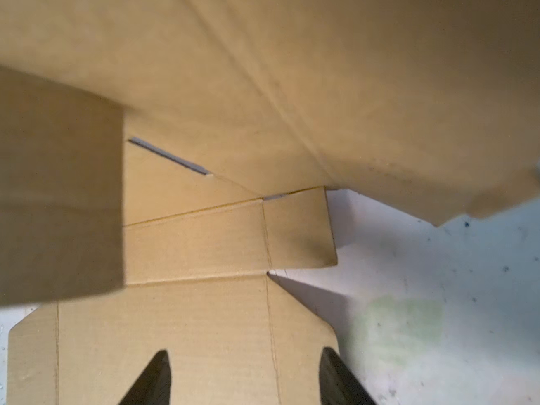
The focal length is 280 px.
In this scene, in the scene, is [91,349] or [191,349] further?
[91,349]

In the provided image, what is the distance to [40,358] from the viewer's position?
0.731 feet

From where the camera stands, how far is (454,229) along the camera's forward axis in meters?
0.129

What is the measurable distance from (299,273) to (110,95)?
12.0 cm

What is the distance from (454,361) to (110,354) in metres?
0.210

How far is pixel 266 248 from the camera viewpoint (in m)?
0.158

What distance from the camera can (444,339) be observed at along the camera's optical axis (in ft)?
0.418

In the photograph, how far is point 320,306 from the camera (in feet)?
0.478

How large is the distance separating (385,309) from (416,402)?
38 mm

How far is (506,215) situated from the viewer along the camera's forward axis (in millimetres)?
124

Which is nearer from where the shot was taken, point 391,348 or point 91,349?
point 391,348

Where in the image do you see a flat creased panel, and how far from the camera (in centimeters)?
[201,331], 16.8 centimeters

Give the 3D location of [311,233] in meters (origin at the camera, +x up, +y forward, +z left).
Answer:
(-0.016, 0.150, -0.021)

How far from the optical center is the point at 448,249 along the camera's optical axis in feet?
0.425

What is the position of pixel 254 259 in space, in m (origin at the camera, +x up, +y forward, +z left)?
(-0.031, 0.160, 0.009)

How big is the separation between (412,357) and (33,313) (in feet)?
0.970

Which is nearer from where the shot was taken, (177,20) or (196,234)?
(177,20)

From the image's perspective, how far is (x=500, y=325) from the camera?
12.2cm
